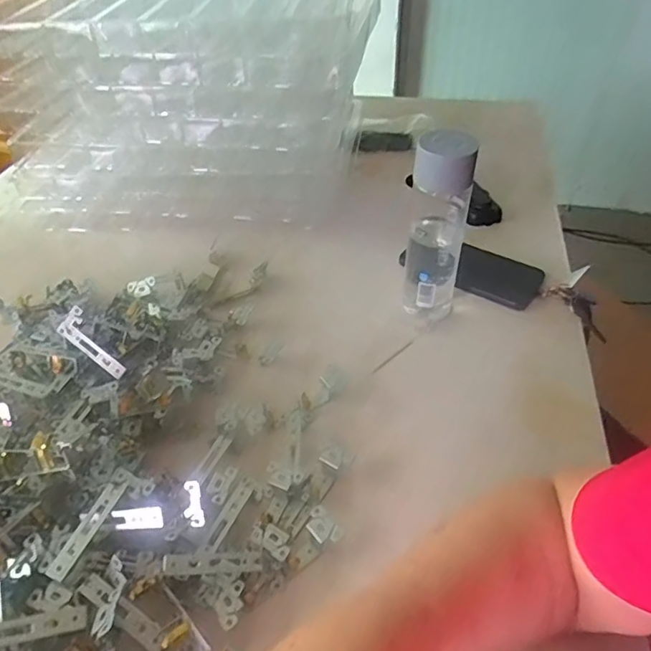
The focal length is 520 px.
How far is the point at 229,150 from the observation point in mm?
639

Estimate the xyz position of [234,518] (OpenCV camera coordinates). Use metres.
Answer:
(-0.072, 0.153, 0.415)

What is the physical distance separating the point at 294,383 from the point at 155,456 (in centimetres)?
14.8

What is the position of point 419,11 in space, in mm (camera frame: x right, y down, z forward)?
(318, -1066, 1780)

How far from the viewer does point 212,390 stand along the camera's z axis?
53.5cm

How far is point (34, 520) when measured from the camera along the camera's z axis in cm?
38.7

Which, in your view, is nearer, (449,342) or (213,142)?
(449,342)

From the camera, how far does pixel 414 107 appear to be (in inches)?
44.32

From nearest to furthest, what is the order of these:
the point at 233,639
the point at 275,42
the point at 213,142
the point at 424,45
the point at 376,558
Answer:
the point at 233,639
the point at 376,558
the point at 275,42
the point at 213,142
the point at 424,45

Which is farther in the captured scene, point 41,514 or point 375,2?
point 375,2

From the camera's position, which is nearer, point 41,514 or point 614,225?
point 41,514

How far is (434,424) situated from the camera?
0.51 meters

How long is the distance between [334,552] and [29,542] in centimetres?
22.5

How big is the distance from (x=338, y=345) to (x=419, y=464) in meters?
0.16

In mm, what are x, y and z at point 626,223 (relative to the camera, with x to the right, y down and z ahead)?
(1297, -441, 2259)

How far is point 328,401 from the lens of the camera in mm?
515

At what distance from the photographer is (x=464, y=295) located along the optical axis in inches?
24.76

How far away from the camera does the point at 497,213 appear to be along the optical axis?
0.74 m

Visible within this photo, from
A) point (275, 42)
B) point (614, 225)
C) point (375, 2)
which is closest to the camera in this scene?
point (275, 42)

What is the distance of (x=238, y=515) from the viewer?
16.72 inches

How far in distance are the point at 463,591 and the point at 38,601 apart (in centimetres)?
28.5

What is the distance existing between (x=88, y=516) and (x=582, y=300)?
547 mm

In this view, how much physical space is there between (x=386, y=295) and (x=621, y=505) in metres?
0.39
